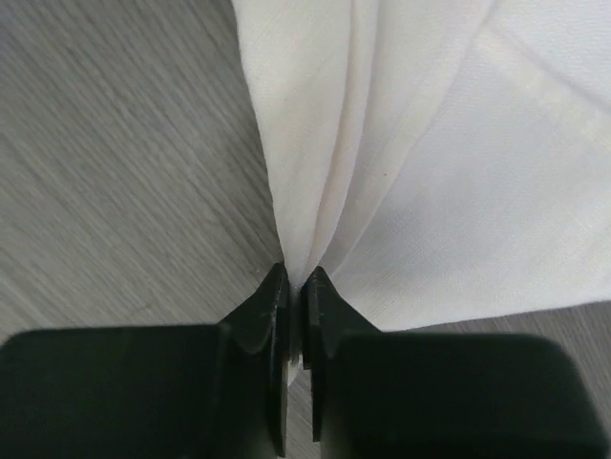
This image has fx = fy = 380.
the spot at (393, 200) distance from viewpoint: 14 cm.
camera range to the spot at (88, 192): 14 cm.
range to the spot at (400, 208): 14 cm.
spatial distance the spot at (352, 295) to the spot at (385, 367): 13 cm.
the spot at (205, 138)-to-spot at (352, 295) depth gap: 2 cm.
